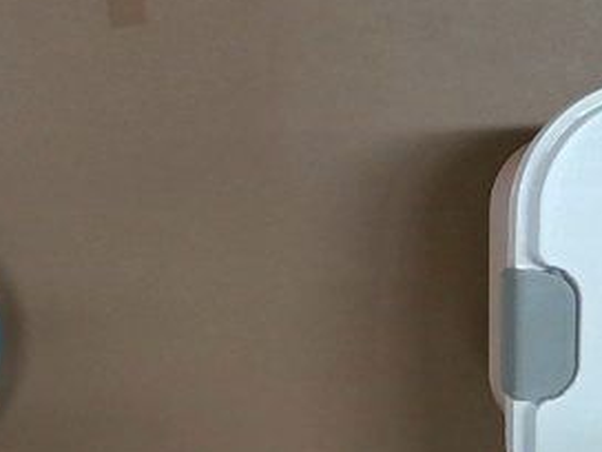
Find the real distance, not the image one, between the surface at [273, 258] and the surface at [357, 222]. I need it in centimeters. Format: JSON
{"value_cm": 5.9}
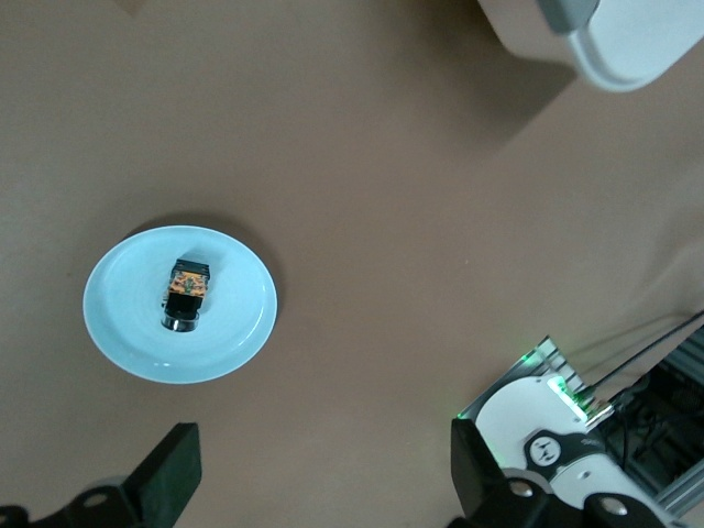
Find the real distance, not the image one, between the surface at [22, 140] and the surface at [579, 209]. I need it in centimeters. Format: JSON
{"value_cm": 60.5}
